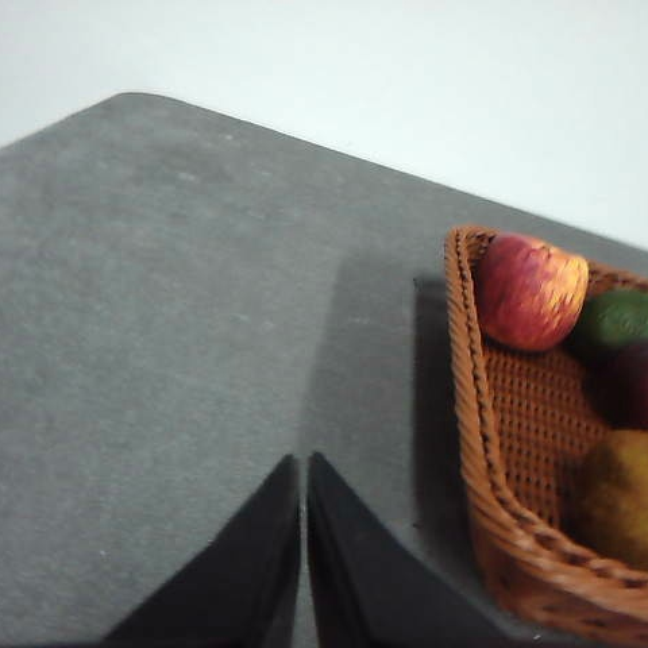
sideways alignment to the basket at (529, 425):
Right by 12.5 centimetres.
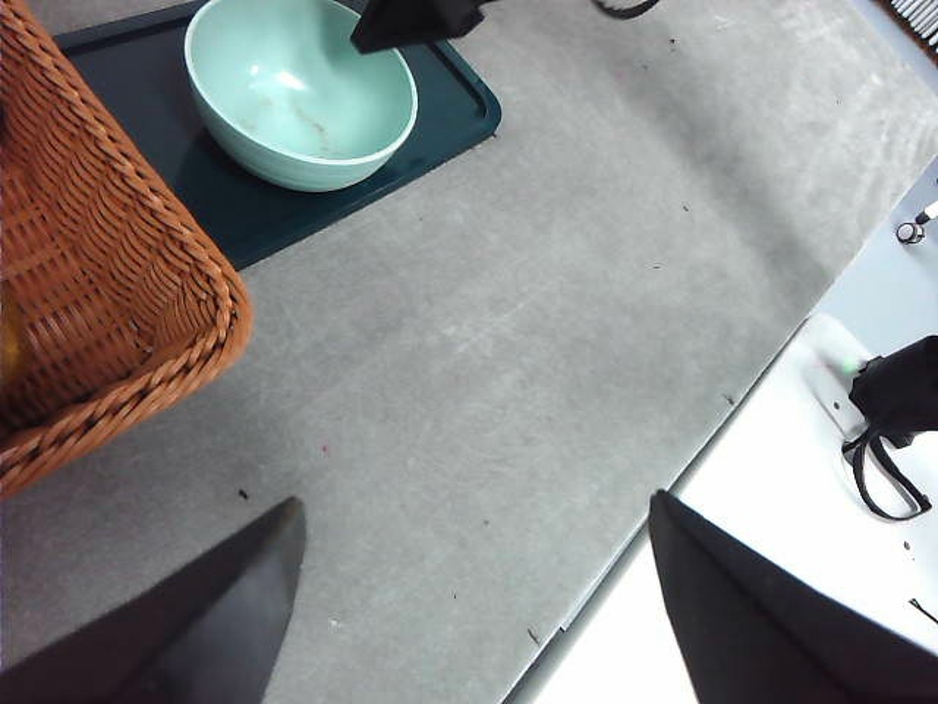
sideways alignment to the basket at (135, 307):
Left by 16.0 centimetres.
